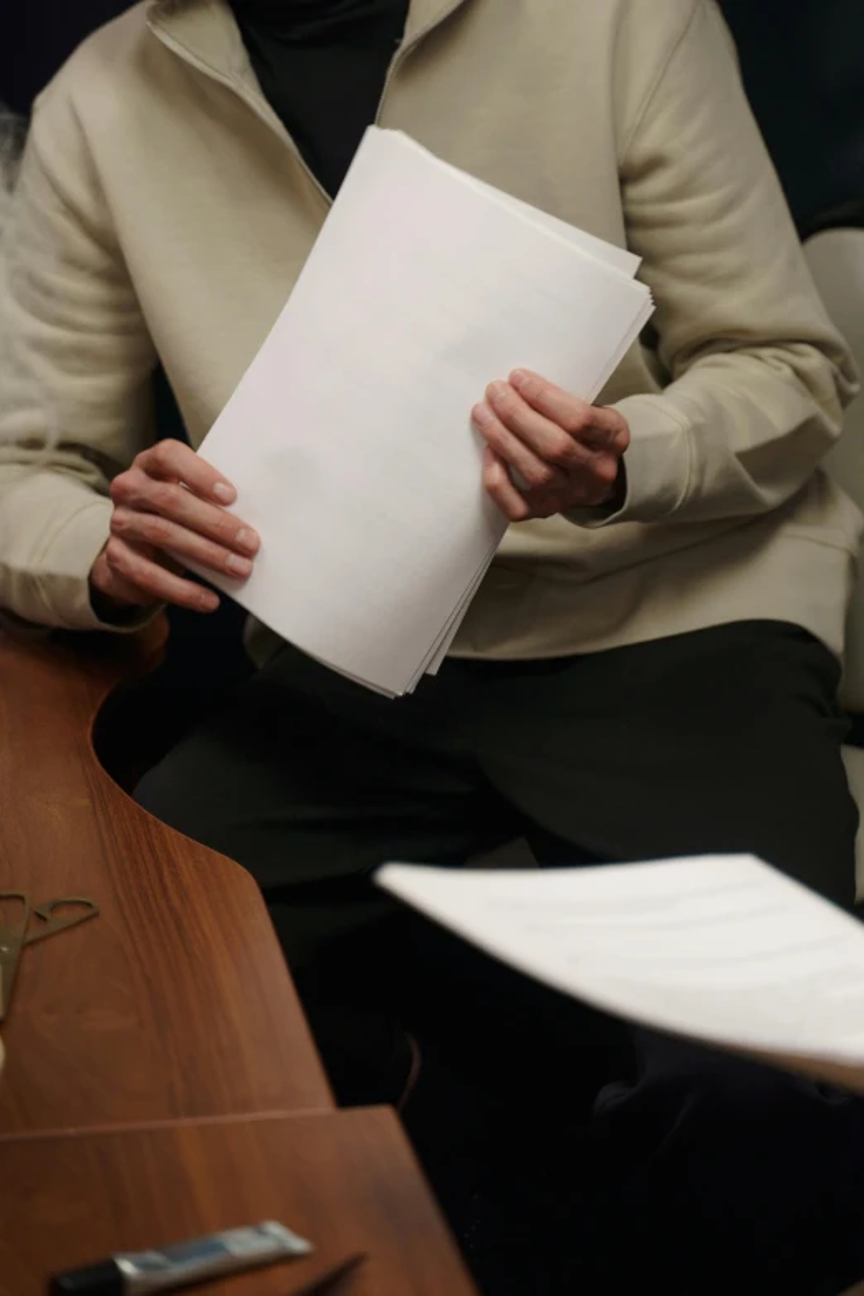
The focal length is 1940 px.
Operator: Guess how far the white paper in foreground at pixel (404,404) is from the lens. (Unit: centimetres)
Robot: ~110.7 cm.
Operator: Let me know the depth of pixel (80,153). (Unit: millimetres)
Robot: ~1409 mm.
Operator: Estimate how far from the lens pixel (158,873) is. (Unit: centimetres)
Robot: ~106.8 cm.
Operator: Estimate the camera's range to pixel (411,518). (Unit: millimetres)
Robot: ~1126 mm.
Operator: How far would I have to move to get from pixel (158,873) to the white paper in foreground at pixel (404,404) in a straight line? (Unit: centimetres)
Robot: ~29.7 cm.
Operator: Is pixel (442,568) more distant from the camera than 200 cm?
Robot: No.
